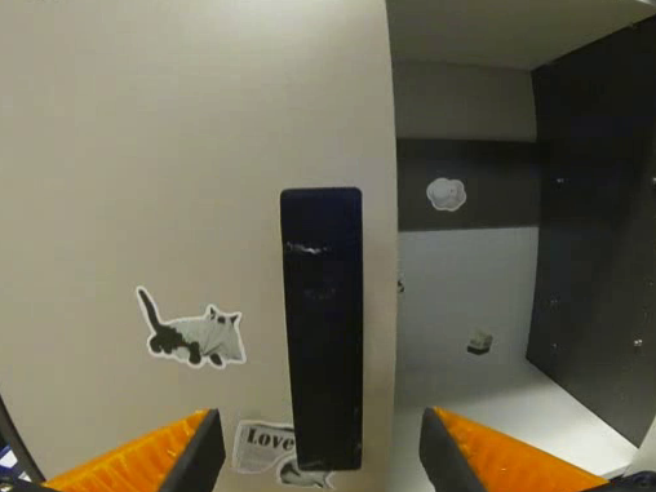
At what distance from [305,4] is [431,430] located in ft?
0.70

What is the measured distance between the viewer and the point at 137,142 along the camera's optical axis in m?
0.17

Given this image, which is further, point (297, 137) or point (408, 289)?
point (408, 289)

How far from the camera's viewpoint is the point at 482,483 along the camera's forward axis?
9.2 centimetres

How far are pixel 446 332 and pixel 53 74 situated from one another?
1.704 feet

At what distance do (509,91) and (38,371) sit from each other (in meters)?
0.56

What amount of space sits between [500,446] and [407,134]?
42.1cm

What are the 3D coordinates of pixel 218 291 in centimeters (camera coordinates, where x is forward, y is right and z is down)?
(18.3, -5.0, 2.4)

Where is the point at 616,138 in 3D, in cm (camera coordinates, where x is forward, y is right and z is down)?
(30.9, 27.3, -11.1)

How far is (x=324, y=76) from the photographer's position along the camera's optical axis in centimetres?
16.7

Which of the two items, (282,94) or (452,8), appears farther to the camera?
(452,8)

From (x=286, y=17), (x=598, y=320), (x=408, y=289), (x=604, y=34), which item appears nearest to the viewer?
(x=286, y=17)

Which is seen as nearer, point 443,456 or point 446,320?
point 443,456

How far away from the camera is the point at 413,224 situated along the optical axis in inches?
19.31

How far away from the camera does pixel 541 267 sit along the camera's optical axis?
19.05 inches

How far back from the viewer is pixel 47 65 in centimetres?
15.9

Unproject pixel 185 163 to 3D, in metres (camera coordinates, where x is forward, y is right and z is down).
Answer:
(0.172, -0.064, -0.041)

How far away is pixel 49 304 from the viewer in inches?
7.12

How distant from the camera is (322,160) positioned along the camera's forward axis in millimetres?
174

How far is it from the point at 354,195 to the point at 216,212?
67 mm

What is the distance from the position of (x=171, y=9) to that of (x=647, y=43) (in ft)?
1.18

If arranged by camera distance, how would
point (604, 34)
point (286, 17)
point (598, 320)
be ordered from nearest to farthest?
point (286, 17)
point (604, 34)
point (598, 320)

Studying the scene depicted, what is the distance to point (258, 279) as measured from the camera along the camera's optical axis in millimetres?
183
